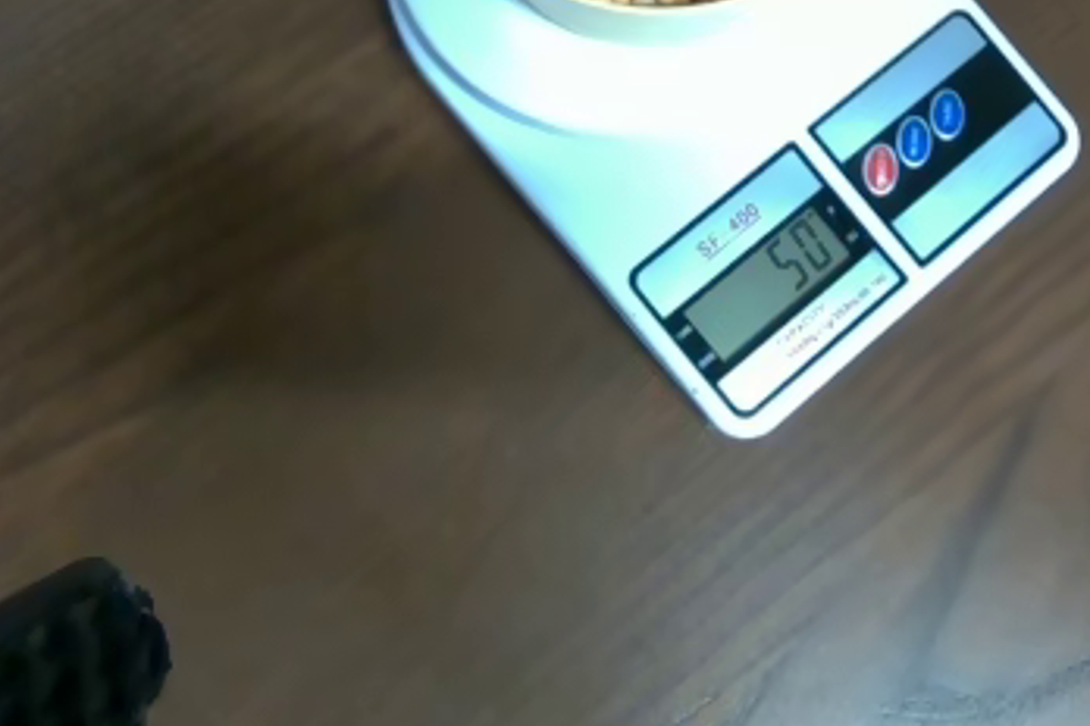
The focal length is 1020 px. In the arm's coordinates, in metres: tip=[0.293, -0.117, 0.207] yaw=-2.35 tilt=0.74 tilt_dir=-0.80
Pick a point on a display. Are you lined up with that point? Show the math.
Display: pixel (772, 267)
Spot straight below the gripper: (613, 578)
Error right in the image ≈ 0.045 m
Error up in the image ≈ 0.090 m
Image right, in the arm's axes = (cos(yaw), sin(yaw)) = (cos(-2.35), sin(-2.35)) = (-0.703, -0.711)
Image up, in the arm's axes = (-sin(yaw), cos(yaw)) = (0.711, -0.703)
Move = error right × image right + error up × image up = 0.045 × (-0.703, -0.711) + 0.090 × (0.711, -0.703) = (0.032, -0.095) m
Goal = tip + move = (0.293, -0.117) + (0.032, -0.095) = (0.325, -0.212) m
Length of the move = √(0.032² + (-0.095)²) = 0.100 m
Lined up (within 0.02 m)? 0.100 ≥ 0.02, so no
